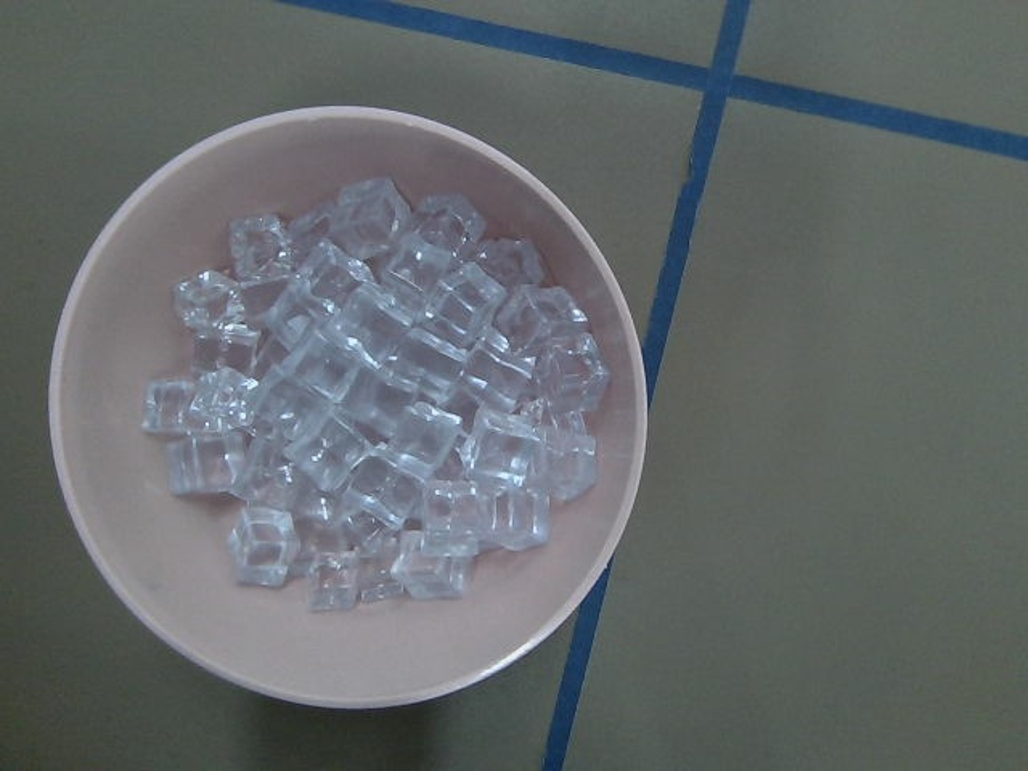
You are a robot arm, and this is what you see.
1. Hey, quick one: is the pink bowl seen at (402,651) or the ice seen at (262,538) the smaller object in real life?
ice
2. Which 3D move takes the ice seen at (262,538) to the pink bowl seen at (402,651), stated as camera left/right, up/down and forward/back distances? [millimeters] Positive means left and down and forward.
[-59, 39, -17]
